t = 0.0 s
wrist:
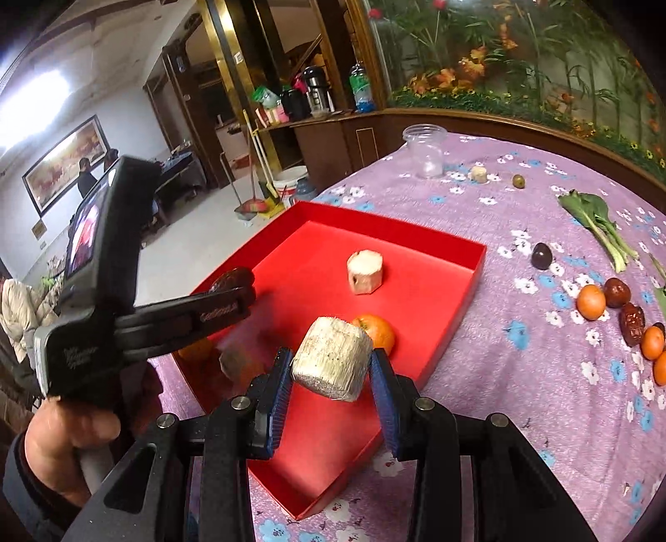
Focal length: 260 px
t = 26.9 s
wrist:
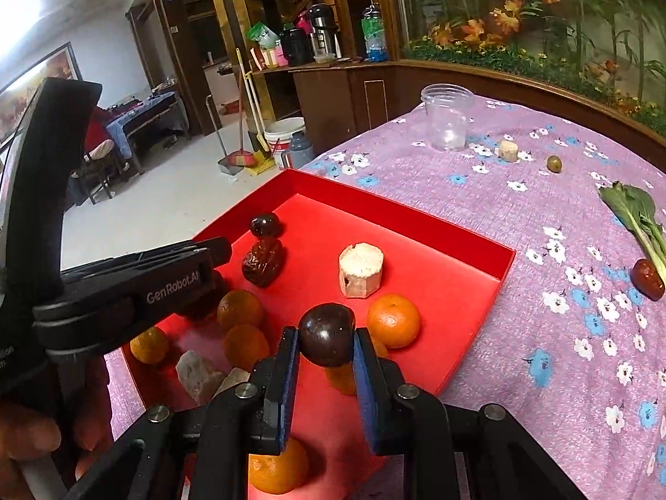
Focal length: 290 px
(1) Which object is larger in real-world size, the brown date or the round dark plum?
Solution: The brown date.
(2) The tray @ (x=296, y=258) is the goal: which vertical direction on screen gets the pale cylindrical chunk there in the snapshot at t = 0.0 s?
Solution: Up.
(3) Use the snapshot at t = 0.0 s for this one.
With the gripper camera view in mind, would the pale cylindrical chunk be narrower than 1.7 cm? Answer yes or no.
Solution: No.
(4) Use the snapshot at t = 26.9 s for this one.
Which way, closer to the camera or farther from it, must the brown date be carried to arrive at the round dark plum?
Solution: Closer.
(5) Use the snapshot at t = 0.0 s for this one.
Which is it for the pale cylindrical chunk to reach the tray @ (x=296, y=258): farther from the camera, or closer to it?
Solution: Farther.
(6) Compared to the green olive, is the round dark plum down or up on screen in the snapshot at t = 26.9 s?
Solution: Down.
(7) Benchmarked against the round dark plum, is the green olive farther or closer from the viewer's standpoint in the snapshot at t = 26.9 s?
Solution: Farther.
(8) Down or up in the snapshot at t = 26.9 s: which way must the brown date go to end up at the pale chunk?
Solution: Up.
